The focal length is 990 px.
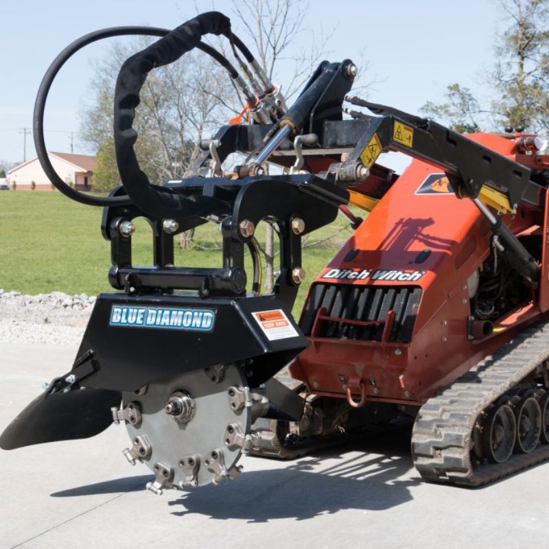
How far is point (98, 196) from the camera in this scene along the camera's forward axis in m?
5.91

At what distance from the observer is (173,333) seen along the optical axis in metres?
5.84

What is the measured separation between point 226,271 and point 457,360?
2.67 m

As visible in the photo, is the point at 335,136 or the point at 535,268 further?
the point at 535,268

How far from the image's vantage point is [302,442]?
8078 mm

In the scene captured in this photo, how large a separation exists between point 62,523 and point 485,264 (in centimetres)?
400

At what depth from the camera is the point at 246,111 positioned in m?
7.02

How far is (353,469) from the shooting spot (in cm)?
759

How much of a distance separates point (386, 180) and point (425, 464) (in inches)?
116

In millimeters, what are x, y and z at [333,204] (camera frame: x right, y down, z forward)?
(371, -445, 6254)

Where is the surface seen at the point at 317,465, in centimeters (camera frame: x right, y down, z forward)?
(34, 149, 772)

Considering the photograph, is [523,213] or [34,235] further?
[34,235]

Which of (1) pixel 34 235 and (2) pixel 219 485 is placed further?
(1) pixel 34 235

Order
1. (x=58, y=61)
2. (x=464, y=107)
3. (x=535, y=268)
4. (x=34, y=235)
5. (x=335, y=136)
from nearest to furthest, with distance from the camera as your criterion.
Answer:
(x=58, y=61)
(x=335, y=136)
(x=535, y=268)
(x=464, y=107)
(x=34, y=235)

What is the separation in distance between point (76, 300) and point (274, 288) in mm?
12191

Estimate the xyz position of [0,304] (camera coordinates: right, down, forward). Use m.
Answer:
(-4.93, 0.54, 17.77)

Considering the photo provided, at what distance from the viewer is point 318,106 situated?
6.53 m

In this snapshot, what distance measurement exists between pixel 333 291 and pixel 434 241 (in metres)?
0.88

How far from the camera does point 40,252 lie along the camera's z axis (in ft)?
116

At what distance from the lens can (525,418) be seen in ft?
25.8

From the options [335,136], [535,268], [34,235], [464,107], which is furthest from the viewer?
[34,235]

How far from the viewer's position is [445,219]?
788cm

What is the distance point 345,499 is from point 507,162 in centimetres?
299
